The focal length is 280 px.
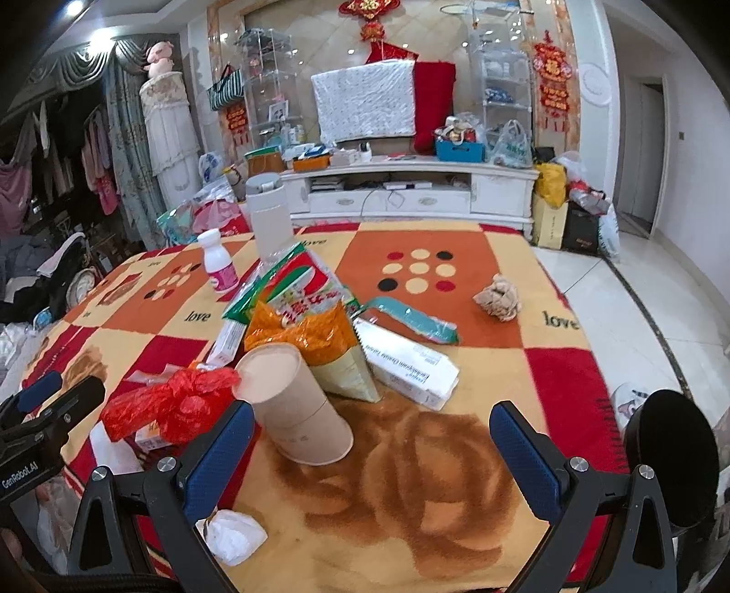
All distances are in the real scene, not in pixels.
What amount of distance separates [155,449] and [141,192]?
2533 mm

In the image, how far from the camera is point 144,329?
407 mm

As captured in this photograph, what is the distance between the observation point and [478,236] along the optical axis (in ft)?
1.63

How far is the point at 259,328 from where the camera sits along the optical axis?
22.2cm

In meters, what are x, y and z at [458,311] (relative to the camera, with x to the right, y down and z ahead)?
(0.112, -0.015, 0.333)

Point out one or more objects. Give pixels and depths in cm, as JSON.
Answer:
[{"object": "tilted paper cup", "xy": [297, 402], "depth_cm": 17.5}, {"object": "white carton", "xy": [411, 365], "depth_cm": 25.5}]

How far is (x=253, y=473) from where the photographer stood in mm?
208

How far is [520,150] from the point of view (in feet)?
4.08

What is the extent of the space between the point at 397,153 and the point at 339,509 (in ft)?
6.64

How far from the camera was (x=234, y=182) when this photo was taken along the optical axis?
1863 millimetres

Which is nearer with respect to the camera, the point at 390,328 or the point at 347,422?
the point at 347,422

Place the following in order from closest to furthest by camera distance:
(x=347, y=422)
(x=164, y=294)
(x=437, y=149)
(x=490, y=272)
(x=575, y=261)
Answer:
(x=347, y=422)
(x=490, y=272)
(x=164, y=294)
(x=575, y=261)
(x=437, y=149)

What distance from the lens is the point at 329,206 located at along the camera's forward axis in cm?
179.7

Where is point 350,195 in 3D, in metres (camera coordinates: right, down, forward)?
(-0.113, -0.846, 1.712)

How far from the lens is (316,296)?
0.837 feet

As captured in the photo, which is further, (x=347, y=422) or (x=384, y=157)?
(x=384, y=157)

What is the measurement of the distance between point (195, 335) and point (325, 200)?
5.399ft

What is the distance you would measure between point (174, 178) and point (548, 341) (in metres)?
2.71
